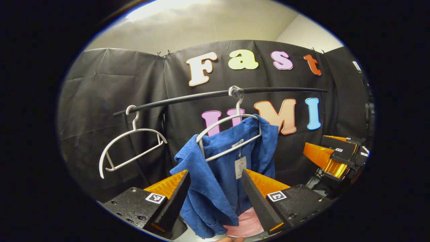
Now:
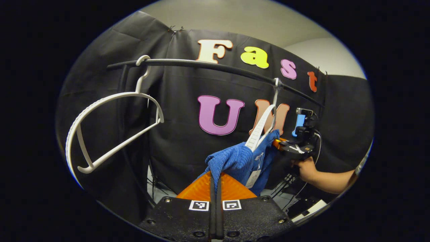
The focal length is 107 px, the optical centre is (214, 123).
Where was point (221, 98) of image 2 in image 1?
[221, 111]
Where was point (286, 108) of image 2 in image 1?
[292, 102]
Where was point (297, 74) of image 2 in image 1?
[293, 63]
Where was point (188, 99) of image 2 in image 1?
[194, 118]
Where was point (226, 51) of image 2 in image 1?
[213, 64]
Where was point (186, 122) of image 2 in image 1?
hidden
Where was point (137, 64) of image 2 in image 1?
[126, 113]
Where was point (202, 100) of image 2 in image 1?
[205, 116]
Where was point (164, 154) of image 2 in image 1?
hidden
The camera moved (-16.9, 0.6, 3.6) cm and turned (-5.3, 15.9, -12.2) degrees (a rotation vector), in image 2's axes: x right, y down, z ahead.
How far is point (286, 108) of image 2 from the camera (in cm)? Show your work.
Match in image 1: (292, 102)
Lens distortion: too large to triangulate
Estimated depth ≈ 72.0 cm
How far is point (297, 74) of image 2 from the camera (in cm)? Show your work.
Match in image 1: (293, 63)
Lens distortion: too large to triangulate
Estimated depth ≈ 69.7 cm
